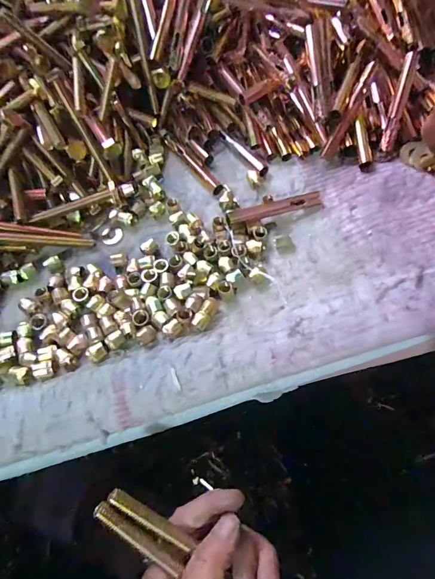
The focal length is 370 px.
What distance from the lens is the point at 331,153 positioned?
0.339m

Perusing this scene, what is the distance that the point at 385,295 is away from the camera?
0.266 metres

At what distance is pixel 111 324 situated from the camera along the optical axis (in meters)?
0.274

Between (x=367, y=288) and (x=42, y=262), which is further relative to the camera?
(x=42, y=262)

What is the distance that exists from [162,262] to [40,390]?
128 mm

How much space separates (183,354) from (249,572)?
133 millimetres

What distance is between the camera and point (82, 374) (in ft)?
0.856

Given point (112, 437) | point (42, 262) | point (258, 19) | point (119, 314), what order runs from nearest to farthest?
1. point (112, 437)
2. point (119, 314)
3. point (42, 262)
4. point (258, 19)

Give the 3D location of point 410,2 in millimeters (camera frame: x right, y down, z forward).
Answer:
(172, -256, 327)

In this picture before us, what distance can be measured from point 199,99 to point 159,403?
0.291 m

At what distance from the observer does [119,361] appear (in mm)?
263

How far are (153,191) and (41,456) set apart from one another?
9.03 inches

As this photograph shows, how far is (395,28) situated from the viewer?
32.8 centimetres

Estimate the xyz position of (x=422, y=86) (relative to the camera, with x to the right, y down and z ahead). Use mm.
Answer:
(184, -182, 329)

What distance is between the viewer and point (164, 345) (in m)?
0.267

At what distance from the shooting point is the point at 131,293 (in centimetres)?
28.1

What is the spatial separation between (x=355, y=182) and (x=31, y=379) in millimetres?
303

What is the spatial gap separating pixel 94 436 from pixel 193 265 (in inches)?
5.60

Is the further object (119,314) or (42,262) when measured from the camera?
(42,262)

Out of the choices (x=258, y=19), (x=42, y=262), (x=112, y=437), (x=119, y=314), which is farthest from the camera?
(x=258, y=19)

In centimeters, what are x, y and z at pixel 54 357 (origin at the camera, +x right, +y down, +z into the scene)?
(-11.8, 4.9, 26.5)

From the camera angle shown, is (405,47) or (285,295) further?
(405,47)

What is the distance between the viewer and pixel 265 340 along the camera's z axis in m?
0.257
